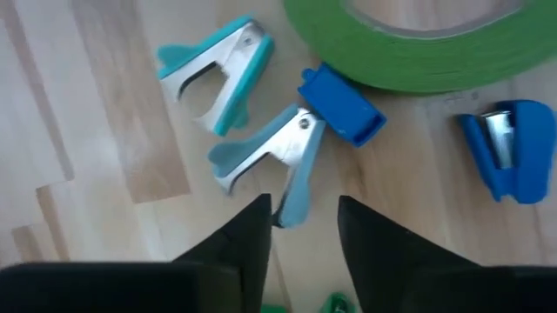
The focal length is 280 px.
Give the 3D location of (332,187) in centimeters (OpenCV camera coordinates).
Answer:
(2.7, 1.5, 14.2)

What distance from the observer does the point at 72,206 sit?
0.200 meters

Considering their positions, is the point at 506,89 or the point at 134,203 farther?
the point at 134,203

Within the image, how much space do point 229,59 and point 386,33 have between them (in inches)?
2.72

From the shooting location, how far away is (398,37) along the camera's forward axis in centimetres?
10.1

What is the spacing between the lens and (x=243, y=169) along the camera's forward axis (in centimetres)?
13.1

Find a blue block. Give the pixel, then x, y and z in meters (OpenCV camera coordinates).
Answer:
[341, 106], at (0.025, -0.021, 0.112)

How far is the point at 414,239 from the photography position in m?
0.070

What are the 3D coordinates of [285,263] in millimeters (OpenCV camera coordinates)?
(3, 59, 158)

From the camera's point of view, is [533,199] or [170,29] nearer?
[533,199]

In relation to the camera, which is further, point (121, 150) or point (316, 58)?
point (121, 150)

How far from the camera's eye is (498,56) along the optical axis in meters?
0.093

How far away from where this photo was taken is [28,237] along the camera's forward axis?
22.1 centimetres

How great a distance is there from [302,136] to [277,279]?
0.087 m

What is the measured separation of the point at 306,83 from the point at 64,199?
194 mm

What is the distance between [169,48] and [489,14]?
0.443 feet

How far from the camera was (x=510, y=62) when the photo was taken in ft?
0.302

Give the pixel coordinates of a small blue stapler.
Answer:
[509, 148]

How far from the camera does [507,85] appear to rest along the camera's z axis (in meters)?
0.113
